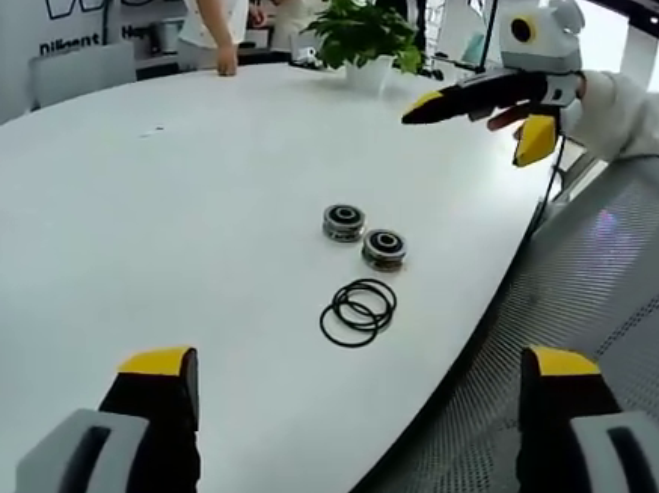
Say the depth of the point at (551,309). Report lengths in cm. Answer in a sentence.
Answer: The depth of the point at (551,309) is 21.9 centimetres.
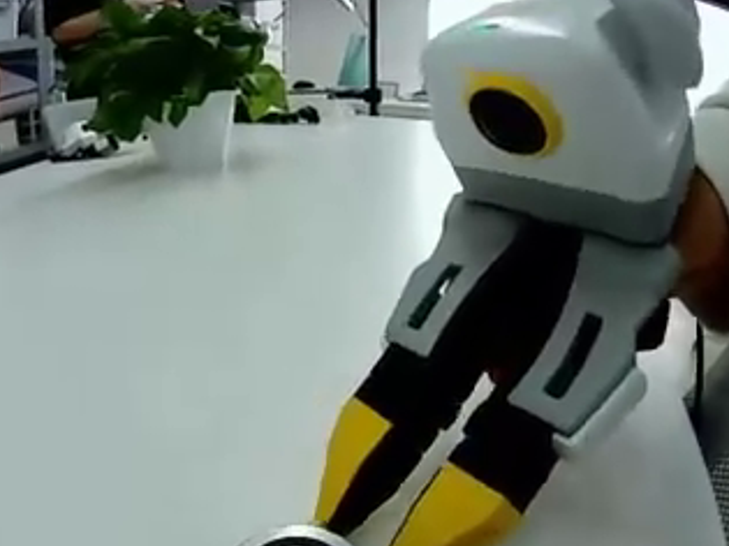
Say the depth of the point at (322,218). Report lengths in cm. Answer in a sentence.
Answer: The depth of the point at (322,218) is 49.2 centimetres.
